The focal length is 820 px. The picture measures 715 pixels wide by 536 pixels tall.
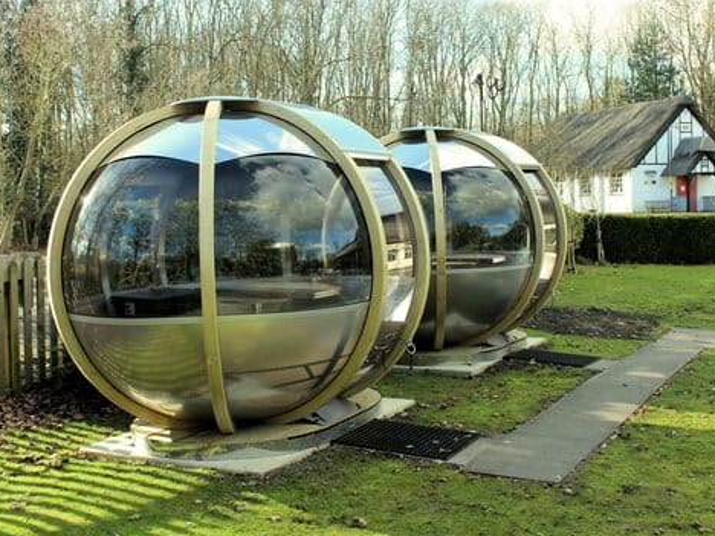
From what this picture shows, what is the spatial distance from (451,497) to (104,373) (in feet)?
9.83

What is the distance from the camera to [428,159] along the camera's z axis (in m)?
10.1

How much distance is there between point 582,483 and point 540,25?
4722cm

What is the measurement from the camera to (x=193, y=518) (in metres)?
5.38

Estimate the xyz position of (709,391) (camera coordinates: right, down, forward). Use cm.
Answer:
(392, 138, 903)

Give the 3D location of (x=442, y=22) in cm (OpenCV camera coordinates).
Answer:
(406, -1179, 3885)

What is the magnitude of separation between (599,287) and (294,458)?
15.7 m

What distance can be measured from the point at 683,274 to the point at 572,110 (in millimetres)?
35626

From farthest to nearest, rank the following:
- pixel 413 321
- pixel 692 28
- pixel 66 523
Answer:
pixel 692 28, pixel 413 321, pixel 66 523

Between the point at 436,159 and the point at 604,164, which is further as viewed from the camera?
the point at 604,164

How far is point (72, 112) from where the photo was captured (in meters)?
23.5

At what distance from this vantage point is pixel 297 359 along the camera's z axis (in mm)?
6446

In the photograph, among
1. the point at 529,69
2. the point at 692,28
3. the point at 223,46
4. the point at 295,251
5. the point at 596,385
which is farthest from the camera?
the point at 692,28

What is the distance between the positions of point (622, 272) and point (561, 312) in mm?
11268

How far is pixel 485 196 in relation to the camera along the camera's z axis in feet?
34.0

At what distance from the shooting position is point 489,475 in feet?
20.4

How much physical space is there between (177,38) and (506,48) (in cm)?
2153

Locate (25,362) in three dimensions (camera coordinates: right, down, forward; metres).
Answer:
(-3.46, 0.99, 8.65)

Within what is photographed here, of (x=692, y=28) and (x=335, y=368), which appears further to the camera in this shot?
(x=692, y=28)

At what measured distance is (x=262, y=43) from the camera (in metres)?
29.3

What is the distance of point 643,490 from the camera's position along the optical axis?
584cm

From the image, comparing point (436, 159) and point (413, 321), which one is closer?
point (413, 321)

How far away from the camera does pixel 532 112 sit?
157 ft
